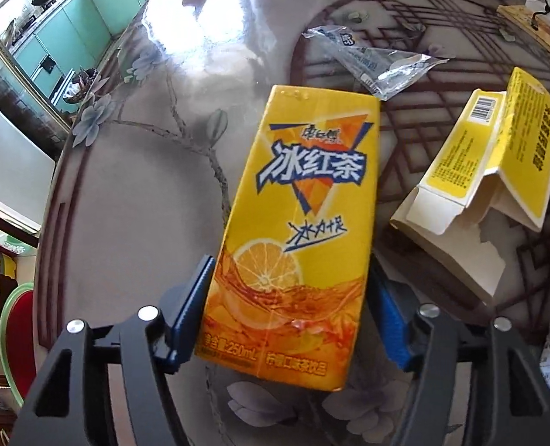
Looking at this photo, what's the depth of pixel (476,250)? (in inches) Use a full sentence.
The range from the camera to pixel (476,250) is 4.5 inches.
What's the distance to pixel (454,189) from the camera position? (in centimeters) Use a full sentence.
Measured from the camera, pixel (454,189) is 11.5 centimeters away.
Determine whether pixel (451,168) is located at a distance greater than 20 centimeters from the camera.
No
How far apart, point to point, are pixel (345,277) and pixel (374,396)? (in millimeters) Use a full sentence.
The distance separating pixel (345,277) and pixel (374,396) is roughly 71 millimeters.
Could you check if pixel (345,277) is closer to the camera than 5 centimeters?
No
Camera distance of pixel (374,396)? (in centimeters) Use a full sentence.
Pixel (374,396) is at a depth of 10.4 centimeters.
